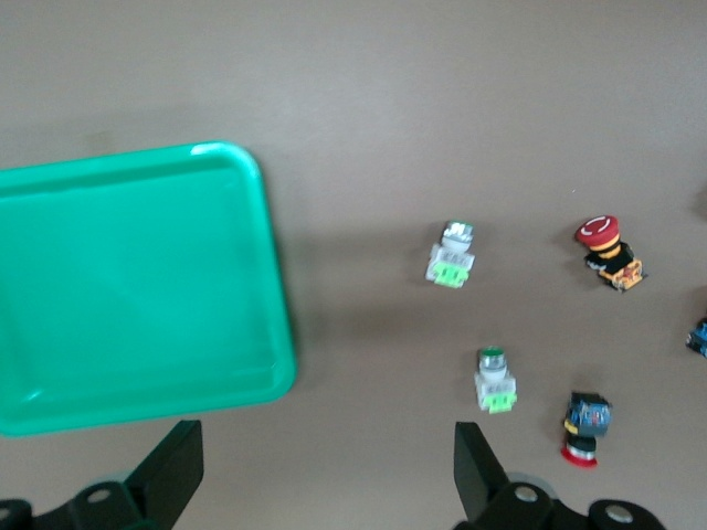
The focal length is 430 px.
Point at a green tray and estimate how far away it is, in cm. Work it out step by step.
Pixel: (271, 276)
Endpoints: (116, 155), (151, 418)
Size in pixels = sqrt((151 - 116)^2 + (418 - 155)^2) = 265 px
True size: about 26.7 cm
Distance from the camera = focal length * true size / size in pixels = 430 * 26.7 / 265 = 43.3 cm
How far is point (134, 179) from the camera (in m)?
0.41
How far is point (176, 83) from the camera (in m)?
0.40
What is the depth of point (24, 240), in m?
0.43
